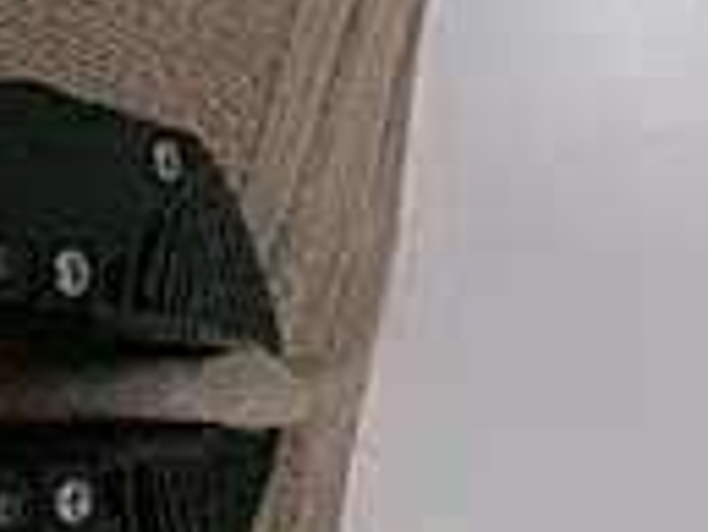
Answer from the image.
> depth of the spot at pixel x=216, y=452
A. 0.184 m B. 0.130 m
A
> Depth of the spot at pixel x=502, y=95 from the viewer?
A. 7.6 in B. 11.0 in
B
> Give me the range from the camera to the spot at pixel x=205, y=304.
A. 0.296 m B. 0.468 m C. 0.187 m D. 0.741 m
C
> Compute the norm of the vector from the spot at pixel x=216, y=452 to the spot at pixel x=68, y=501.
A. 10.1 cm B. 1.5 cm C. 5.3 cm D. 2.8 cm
D
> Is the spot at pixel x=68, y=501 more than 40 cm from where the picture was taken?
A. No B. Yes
A
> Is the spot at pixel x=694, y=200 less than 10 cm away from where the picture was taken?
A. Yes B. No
B
